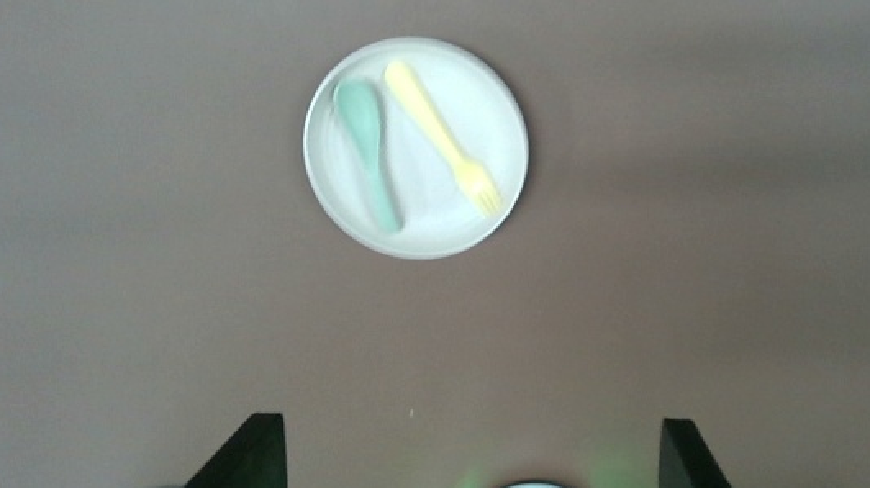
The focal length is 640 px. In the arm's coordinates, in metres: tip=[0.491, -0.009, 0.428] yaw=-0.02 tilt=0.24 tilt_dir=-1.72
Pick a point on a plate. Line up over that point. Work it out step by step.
Plate: at (479, 108)
Spot straight below the gripper: (517, 133)
Offset right in the picture ~ -0.033 m
Offset up in the picture ~ 0.022 m
Picture right, in the arm's axes = (cos(yaw), sin(yaw)) = (cos(-0.02), sin(-0.02)) = (1.000, -0.020)
Picture up, in the arm's axes = (-sin(yaw), cos(yaw)) = (0.020, 1.000)
Move = offset right * picture right + offset up * picture up = -0.033 * (1.000, -0.020) + 0.022 * (0.020, 1.000) = (-0.033, 0.023) m
New position = tip + move = (0.491, -0.009) + (-0.033, 0.023) = (0.458, 0.014) m
Distance to move = sqrt((-0.033)**2 + 0.023**2) = 0.040 m
Lined up before the move (within 0.02 m)? 0.040 >= 0.02, so no
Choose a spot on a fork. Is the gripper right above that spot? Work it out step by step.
Fork: at (474, 182)
Spot straight below the gripper: (517, 133)
Offset right in the picture ~ -0.040 m
Offset up in the picture ~ -0.045 m
Picture right, in the arm's axes = (cos(yaw), sin(yaw)) = (cos(-0.02), sin(-0.02)) = (1.000, -0.020)
Picture up, in the arm's axes = (-sin(yaw), cos(yaw)) = (0.020, 1.000)
Move = offset right * picture right + offset up * picture up = -0.040 * (1.000, -0.020) + (-0.045) * (0.020, 1.000) = (-0.041, -0.044) m
New position = tip + move = (0.491, -0.009) + (-0.041, -0.044) = (0.450, -0.053) m
Distance to move = sqrt((-0.041)**2 + (-0.044)**2) = 0.060 m
Lined up (within 0.02 m)? 0.060 >= 0.02, so no
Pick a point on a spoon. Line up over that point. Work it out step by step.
Spoon: at (357, 108)
Spot straight below the gripper: (517, 133)
Offset right in the picture ~ -0.141 m
Offset up in the picture ~ 0.024 m
Picture right, in the arm's axes = (cos(yaw), sin(yaw)) = (cos(-0.02), sin(-0.02)) = (1.000, -0.020)
Picture up, in the arm's axes = (-sin(yaw), cos(yaw)) = (0.020, 1.000)
Move = offset right * picture right + offset up * picture up = -0.141 * (1.000, -0.020) + 0.024 * (0.020, 1.000) = (-0.141, 0.027) m
New position = tip + move = (0.491, -0.009) + (-0.141, 0.027) = (0.350, 0.018) m
Distance to move = sqrt((-0.141)**2 + 0.027**2) = 0.144 m
Lined up before the move (within 0.02 m)? 0.144 >= 0.02, so no
